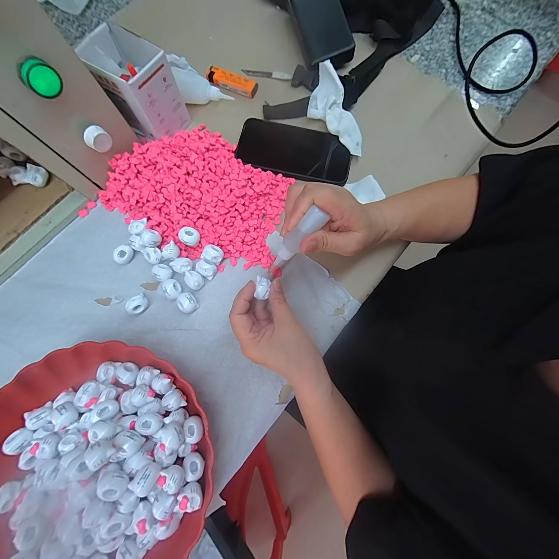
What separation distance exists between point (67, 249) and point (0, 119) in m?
0.157

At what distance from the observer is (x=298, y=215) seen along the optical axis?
22.9 cm

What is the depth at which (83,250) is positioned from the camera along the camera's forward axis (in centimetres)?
34.1

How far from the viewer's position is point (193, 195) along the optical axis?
0.318 meters

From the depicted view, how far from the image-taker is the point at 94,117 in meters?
0.287

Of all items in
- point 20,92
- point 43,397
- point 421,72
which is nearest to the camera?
point 20,92

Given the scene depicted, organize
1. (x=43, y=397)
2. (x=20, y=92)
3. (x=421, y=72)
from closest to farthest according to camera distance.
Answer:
1. (x=20, y=92)
2. (x=43, y=397)
3. (x=421, y=72)

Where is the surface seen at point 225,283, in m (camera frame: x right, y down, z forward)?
(-0.071, 0.006, 0.330)

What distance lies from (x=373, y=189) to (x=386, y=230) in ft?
0.334

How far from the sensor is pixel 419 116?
40.5 cm

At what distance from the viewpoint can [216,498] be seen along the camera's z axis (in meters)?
0.273

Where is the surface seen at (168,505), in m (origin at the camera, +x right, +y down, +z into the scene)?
(-0.105, 0.213, 0.237)

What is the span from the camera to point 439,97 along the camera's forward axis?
0.397 m

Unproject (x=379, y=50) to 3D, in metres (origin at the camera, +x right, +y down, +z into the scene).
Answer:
(0.160, -0.366, 0.402)

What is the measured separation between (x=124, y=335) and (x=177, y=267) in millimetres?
107

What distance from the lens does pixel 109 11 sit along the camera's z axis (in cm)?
43.9

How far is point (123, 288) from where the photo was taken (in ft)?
1.080

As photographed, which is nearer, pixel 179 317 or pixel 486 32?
pixel 179 317

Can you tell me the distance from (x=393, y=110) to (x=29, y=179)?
539mm

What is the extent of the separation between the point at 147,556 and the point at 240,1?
81.3 centimetres

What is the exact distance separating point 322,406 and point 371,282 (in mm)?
167

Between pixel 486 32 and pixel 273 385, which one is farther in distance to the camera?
pixel 486 32
